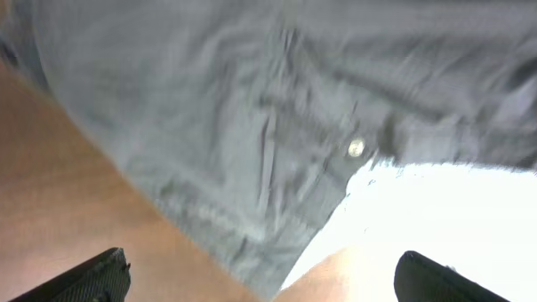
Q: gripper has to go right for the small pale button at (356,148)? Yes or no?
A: yes
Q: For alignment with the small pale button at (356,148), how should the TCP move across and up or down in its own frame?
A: 4.2 in right, 2.2 in down
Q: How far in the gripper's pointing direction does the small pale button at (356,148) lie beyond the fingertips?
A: 9.2 in
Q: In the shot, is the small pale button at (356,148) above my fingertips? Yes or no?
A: yes
